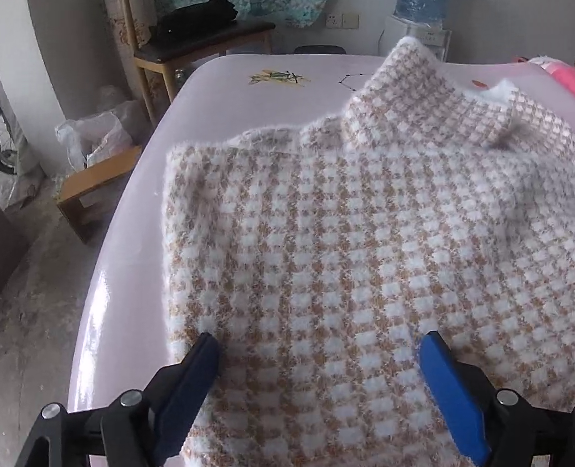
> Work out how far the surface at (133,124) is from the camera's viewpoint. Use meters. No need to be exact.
1.09 m.
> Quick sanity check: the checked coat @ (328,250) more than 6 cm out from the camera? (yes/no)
Yes.
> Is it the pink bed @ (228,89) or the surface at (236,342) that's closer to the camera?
The surface at (236,342).
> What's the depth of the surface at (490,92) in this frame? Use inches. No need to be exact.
11 in.
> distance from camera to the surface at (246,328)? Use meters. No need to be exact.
0.12 m.
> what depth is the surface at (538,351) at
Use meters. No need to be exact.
0.09 m.
